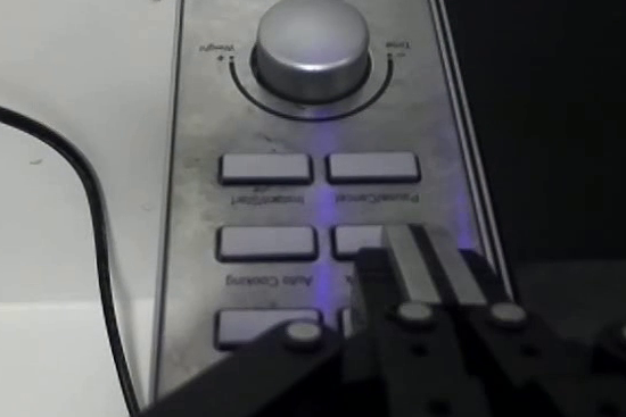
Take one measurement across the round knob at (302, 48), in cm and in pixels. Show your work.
Actual span ≈ 3.0 cm
Edge pixels: (255, 48), (367, 48)
Span in pixels = 367 − 255 = 112 px
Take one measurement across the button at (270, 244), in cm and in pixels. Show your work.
Actual span ≈ 2.3 cm
Edge pixels: (216, 244), (316, 244)
Span in pixels = 316 − 216 = 100 px
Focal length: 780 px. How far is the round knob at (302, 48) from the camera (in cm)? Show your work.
Depth = focal length × actual span / span in pixels = 780 × 3.0 / 112 = 20.9 cm
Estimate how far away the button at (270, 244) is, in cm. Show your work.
Depth = focal length × actual span / span in pixels = 780 × 2.3 / 100 = 17.9 cm
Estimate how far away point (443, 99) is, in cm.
20.9
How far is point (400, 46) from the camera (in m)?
0.221
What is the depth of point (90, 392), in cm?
48.0
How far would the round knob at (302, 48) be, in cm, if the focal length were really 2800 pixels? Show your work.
Depth = focal length × actual span / span in pixels = 2800 × 3.0 / 112 = 75.0 cm
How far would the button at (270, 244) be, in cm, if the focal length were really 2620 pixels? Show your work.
Depth = focal length × actual span / span in pixels = 2620 × 2.3 / 100 = 60.3 cm
